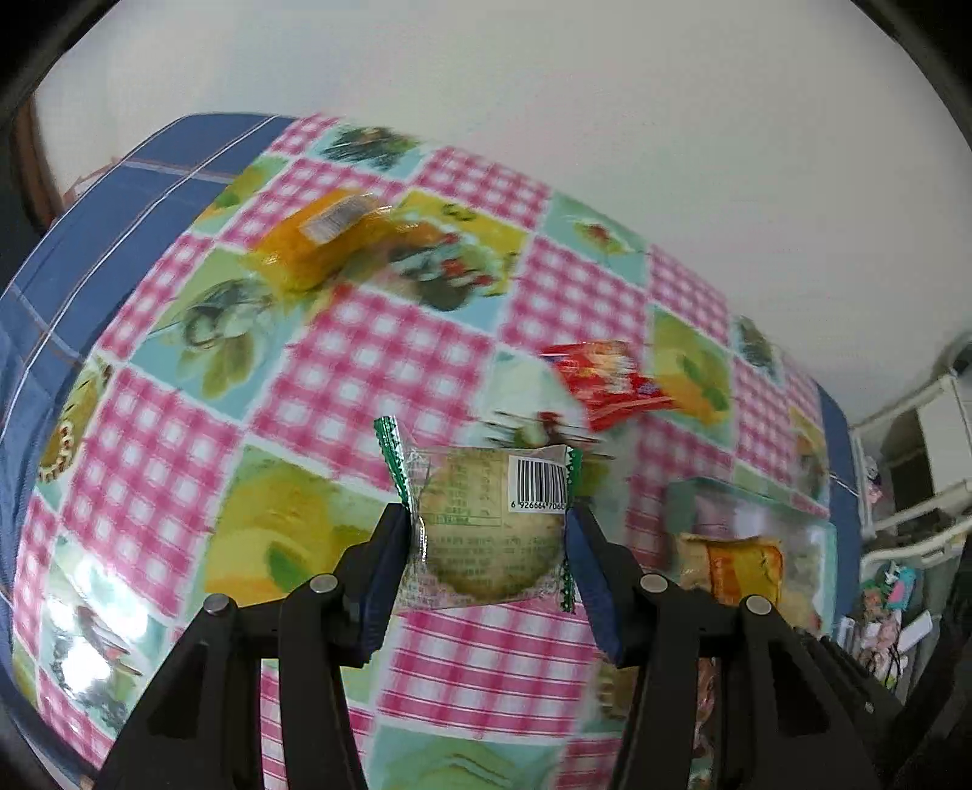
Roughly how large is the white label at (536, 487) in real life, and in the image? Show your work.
Actual span ~ 1.7 cm
Endpoints: (535, 512), (539, 458)
Span in the image = sqrt((539 - 535)**2 + (512 - 458)**2) = 54 px
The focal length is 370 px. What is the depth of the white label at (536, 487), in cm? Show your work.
Depth = focal length * actual span / span in the image = 370 * 1.7 / 54 = 11.6 cm
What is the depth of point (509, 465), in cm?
11.6
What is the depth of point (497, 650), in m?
0.180
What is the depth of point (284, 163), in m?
0.256
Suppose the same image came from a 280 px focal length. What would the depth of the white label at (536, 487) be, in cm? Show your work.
Depth = focal length * actual span / span in the image = 280 * 1.7 / 54 = 8.8 cm
